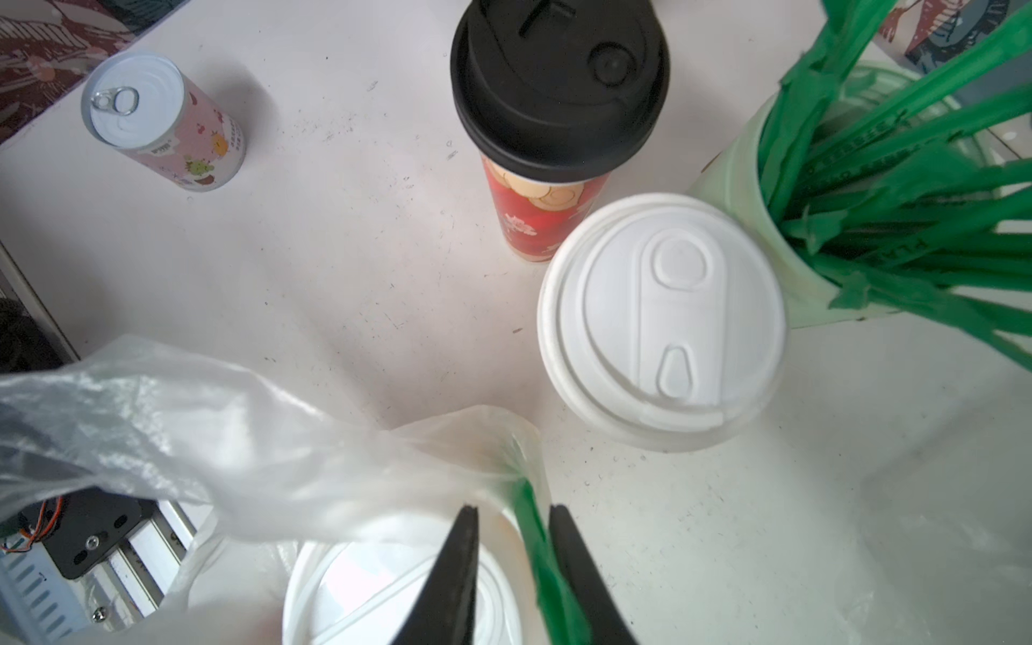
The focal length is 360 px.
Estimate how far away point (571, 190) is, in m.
0.164
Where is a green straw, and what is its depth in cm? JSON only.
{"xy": [539, 552], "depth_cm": 8.9}
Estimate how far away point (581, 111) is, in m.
0.131
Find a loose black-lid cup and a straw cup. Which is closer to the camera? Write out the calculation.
Loose black-lid cup: at (559, 84), depth ≈ 13.2 cm
Straw cup: at (743, 184), depth ≈ 16.0 cm
Compare the depths: 13.2 < 16.0
Answer: loose black-lid cup
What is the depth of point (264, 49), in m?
0.339
